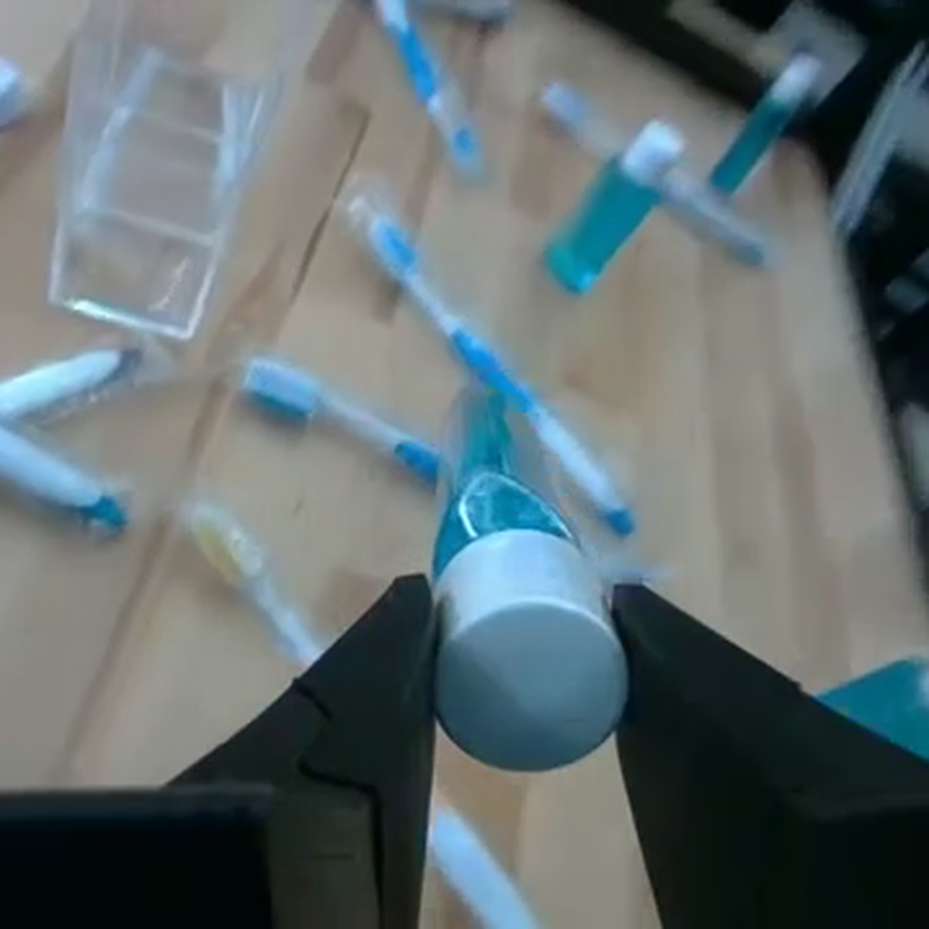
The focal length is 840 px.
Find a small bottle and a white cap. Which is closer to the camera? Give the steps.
Small bottle: pixel (581, 246), depth ≈ 38.5 cm
White cap: pixel (530, 656), depth ≈ 9.1 cm
Comparison: 9.1 < 38.5
Closer to the camera: white cap
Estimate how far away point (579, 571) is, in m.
0.100
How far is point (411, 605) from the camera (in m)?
0.099
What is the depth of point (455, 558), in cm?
10.6
